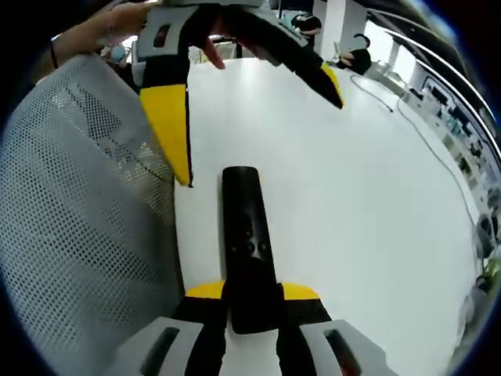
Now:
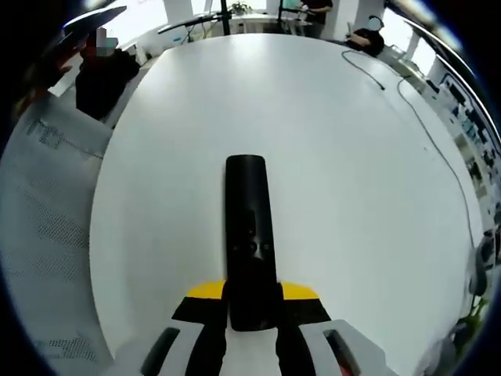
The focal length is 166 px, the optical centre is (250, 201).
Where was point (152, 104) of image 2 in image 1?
[223, 112]
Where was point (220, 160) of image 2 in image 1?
[333, 169]
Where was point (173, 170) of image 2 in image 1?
[297, 174]
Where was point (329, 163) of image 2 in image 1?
[389, 172]
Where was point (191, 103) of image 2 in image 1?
[274, 118]
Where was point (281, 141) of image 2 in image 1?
[361, 157]
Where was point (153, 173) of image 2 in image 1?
[275, 176]
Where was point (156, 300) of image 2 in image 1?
hidden
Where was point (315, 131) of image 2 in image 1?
[374, 150]
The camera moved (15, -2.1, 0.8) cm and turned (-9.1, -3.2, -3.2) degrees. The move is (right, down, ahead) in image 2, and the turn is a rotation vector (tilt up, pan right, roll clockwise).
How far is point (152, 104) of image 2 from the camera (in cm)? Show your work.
Match in image 1: (223, 112)
Lens distortion: too large to triangulate
Depth ≈ 21.8 cm
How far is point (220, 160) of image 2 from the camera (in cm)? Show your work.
Match in image 1: (333, 169)
Lens distortion: too large to triangulate
Depth ≈ 16.7 cm
